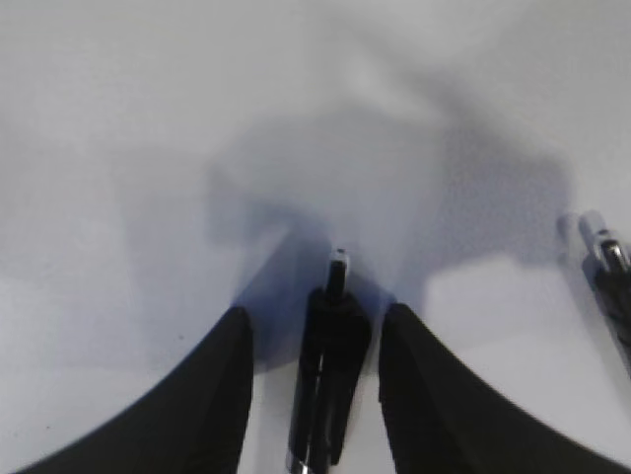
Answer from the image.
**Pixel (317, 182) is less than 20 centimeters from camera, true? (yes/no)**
Yes

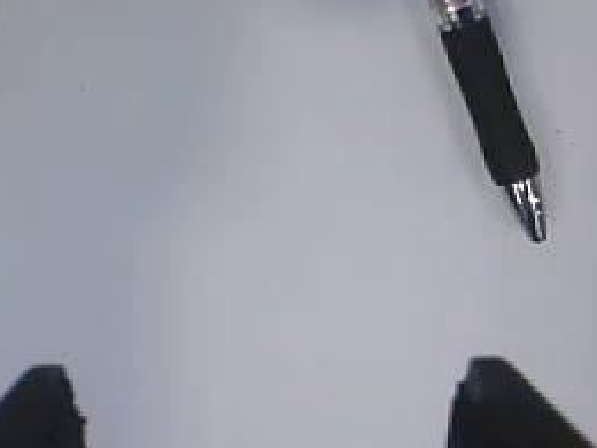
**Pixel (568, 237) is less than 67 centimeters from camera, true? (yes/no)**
Yes

